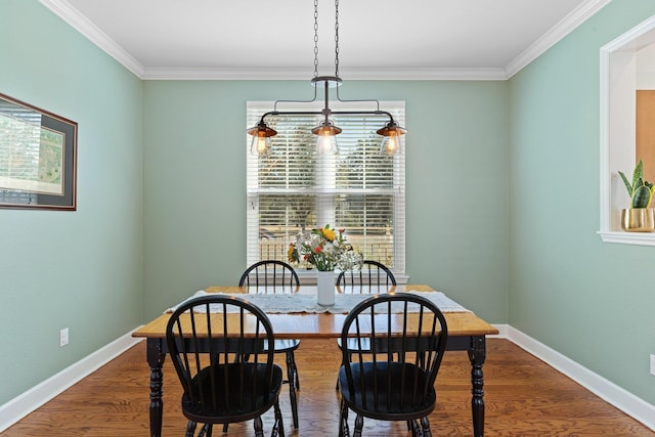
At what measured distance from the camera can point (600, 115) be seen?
113 inches

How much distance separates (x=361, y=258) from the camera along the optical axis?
2486 millimetres

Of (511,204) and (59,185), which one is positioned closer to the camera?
(59,185)

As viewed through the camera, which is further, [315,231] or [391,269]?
[391,269]

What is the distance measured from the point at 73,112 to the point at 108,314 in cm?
165

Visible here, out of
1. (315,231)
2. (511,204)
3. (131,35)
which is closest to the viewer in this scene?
(315,231)

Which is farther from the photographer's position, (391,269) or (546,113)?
(391,269)

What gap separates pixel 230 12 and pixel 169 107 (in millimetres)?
1470

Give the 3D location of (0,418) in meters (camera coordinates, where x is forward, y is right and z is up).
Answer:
(2.41, -1.84, -1.12)

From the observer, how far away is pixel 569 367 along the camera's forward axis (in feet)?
10.5

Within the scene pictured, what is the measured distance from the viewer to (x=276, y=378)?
2.05 m

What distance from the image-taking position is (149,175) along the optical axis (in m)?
4.21

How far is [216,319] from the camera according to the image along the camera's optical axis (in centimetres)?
213

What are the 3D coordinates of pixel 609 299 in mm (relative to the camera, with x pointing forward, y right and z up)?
(2799, 1840, -528)

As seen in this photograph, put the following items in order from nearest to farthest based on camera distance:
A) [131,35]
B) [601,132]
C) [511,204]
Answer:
[601,132], [131,35], [511,204]

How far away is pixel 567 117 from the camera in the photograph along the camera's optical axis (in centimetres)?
326

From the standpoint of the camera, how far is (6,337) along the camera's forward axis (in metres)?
2.46

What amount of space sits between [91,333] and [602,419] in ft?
11.7

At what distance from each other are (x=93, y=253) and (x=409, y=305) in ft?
8.24

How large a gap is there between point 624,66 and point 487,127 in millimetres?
1514

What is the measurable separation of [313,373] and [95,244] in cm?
199

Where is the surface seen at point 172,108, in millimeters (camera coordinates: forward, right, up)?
(4211, -1523, 1075)

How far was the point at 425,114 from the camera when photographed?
4.25 metres
